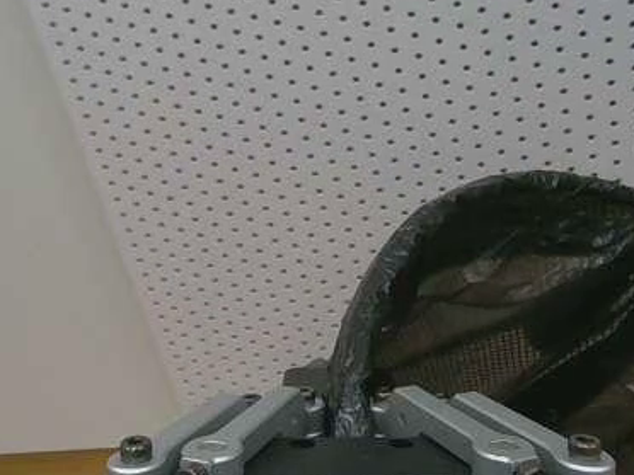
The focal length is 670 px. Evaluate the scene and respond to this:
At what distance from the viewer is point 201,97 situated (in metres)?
0.55

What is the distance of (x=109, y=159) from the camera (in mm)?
586

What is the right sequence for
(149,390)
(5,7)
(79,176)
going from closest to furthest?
(5,7)
(79,176)
(149,390)

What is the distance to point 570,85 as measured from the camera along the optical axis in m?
0.51

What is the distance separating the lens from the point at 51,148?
0.64 m

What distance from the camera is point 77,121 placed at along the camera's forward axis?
575 millimetres

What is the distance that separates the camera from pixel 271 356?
657mm

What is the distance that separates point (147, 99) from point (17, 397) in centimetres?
44.5

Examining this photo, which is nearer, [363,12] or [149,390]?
[363,12]

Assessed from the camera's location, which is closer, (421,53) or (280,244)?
(421,53)

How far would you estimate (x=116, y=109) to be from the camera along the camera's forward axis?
0.56 metres

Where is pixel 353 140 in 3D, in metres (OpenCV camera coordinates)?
(0.030, -0.079, 0.547)

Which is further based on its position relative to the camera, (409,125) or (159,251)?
(159,251)

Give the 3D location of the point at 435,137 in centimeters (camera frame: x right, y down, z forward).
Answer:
(9.4, -8.0, 53.6)

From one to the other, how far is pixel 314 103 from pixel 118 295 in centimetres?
31.4

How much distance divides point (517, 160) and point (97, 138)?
35.3 cm

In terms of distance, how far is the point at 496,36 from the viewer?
49.6cm

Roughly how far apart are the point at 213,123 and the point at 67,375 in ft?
1.26

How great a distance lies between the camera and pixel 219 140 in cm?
56.4

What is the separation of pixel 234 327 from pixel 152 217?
0.436 ft

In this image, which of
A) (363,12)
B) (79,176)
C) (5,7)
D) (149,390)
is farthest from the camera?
(149,390)

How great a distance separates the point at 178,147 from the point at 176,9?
0.376 ft

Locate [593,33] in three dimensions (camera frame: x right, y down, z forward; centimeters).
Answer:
(20.0, -14.8, 48.6)
